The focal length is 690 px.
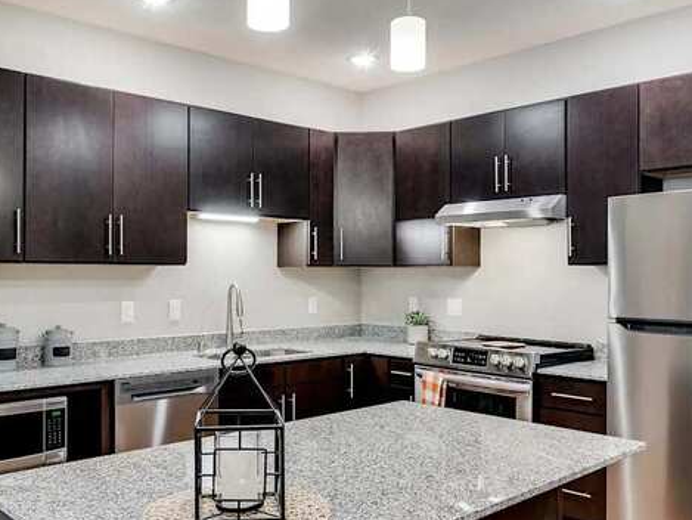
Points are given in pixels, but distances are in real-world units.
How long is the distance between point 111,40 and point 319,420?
261 centimetres

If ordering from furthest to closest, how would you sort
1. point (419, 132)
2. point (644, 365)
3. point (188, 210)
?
1. point (419, 132)
2. point (188, 210)
3. point (644, 365)

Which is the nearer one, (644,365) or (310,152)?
(644,365)

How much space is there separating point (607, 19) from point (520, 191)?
1.01m

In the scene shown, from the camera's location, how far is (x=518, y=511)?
1.96 meters

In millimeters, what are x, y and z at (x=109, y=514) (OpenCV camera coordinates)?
(-497, 535, 1426)

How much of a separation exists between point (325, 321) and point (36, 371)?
2.25 metres

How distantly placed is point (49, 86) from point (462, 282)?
2815mm

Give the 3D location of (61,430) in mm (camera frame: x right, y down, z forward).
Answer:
(-1293, 774, 3069)

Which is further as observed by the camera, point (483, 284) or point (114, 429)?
point (483, 284)

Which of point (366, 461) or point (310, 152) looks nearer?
point (366, 461)

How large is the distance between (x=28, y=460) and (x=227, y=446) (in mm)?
1941

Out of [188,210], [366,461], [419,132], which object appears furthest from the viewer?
[419,132]

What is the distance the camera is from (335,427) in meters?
2.27

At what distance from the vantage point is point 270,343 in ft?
15.3

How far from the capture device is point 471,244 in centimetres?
455

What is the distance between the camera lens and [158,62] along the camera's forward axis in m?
4.06

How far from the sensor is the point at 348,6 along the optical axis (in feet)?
11.6

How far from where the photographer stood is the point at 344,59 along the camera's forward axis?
4.44 metres

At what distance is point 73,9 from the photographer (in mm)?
3529

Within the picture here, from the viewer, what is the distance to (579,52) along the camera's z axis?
4095mm

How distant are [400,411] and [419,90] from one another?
294 cm

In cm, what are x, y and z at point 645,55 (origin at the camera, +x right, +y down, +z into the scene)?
(160, -109, 382)
